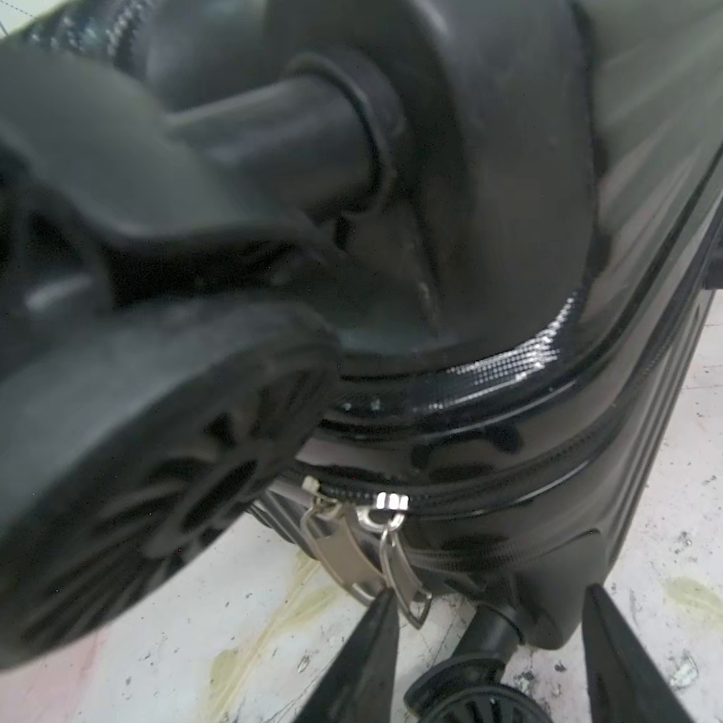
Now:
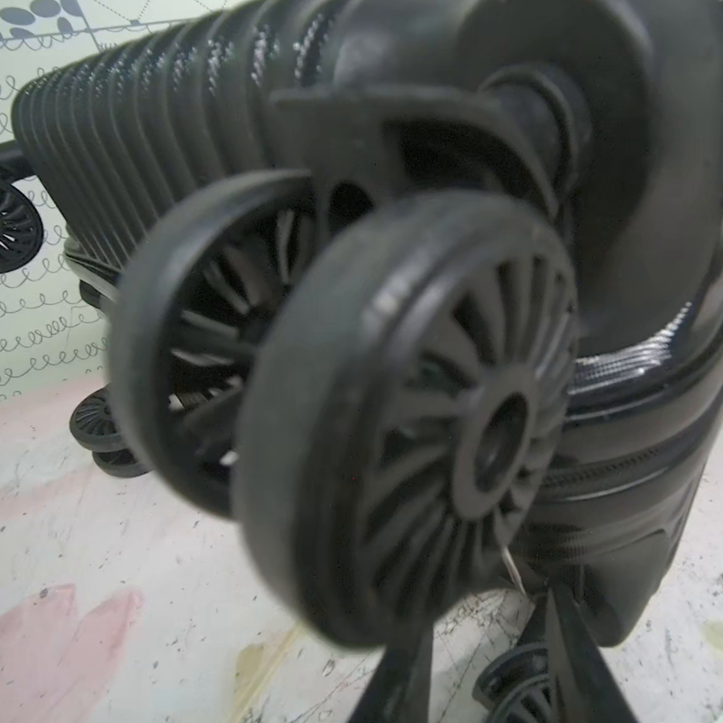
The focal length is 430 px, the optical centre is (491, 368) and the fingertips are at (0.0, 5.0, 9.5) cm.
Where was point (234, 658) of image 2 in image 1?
[209, 665]
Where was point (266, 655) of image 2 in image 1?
[241, 658]
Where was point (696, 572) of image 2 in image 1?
[658, 532]
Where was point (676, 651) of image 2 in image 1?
[640, 610]
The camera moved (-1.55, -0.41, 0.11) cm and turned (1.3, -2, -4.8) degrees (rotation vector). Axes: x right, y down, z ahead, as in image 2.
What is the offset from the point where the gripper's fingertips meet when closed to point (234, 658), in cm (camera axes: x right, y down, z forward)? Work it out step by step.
Same point in image 1: (209, 665)
Lens distortion: small
With the camera's turn undone = (209, 665) rotated by (-1.3, 2, 4.8) degrees = (202, 649)
Disparity in x = 202 − 234 = -32 px
Pixels from centre = 202 − 491 = -289 px
Depth = (focal length × move right − pixels from centre × move ahead) ÷ disparity = (430 × (-1.55) − (-289) × 0.11) ÷ (-32) = (-666.5 − (-31.79)) ÷ (-32) = -634.71 ÷ (-32) = 19.8 cm
Right of the camera ≈ -11.9 cm
Down from the camera ≈ 12.6 cm
Offset = (right, down, depth) − fingertips = (-11.9, 12.6, 19.8) − (0.0, 5.0, 9.5) = (-11.9, 7.6, 10.3) cm
If I closed now, would that point be between the fingertips? no
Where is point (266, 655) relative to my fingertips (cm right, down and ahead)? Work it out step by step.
Same point in image 1: (241, 658)
Lens distortion: small
With the camera's turn undone = (241, 658) rotated by (-1.3, 2, 4.8) degrees = (234, 645)
Disparity in x = 234 − 266 = -32 px
Pixels from centre = 234 − 491 = -257 px
Depth = (focal length × move right − pixels from centre × move ahead) ÷ disparity = (430 × (-1.55) − (-257) × 0.11) ÷ (-32) = (-666.5 − (-28.27)) ÷ (-32) = -638.23 ÷ (-32) = 19.9 cm
Right of the camera ≈ -10.4 cm
Down from the camera ≈ 12.5 cm
Offset = (right, down, depth) − fingertips = (-10.4, 12.5, 19.9) − (0.0, 5.0, 9.5) = (-10.4, 7.5, 10.4) cm
If I closed now, would that point be between the fingertips? no
